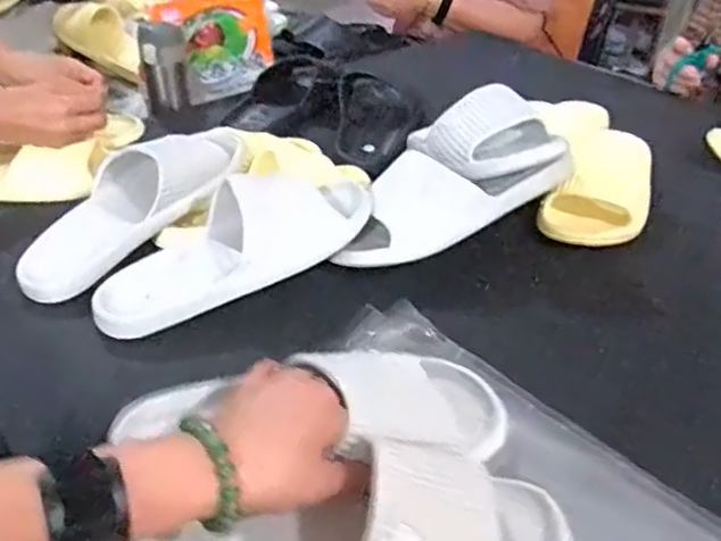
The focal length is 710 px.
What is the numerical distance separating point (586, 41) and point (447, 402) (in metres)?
1.404

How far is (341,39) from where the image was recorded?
1.530 m

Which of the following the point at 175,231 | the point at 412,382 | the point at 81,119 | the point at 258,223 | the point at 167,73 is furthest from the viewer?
the point at 167,73

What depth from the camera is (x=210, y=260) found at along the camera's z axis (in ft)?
2.147

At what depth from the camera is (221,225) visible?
2.165ft

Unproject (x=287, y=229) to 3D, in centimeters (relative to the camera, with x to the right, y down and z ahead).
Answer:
(-6.7, -3.8, 64.7)

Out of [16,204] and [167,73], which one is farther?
[167,73]

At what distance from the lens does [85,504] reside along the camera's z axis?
0.329m

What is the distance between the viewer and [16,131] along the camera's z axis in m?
0.797

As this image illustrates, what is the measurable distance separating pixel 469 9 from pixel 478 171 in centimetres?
84.0

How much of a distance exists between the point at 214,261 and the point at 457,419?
0.277m

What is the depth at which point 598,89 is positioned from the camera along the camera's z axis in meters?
1.152

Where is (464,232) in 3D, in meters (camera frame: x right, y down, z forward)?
(0.099, -0.036, 0.680)

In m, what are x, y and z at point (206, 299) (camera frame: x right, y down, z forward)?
(-0.136, 0.026, 0.627)

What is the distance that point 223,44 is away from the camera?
108.0cm

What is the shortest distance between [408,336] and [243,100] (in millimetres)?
551

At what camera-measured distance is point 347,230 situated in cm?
65.6

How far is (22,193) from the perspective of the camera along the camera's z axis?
0.837 m

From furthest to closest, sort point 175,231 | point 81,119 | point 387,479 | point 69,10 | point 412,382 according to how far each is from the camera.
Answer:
point 69,10, point 81,119, point 175,231, point 412,382, point 387,479

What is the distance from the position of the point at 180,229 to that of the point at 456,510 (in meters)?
0.436

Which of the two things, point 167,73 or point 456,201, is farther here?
point 167,73

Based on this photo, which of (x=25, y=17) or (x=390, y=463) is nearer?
(x=390, y=463)

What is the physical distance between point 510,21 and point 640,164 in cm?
69.8
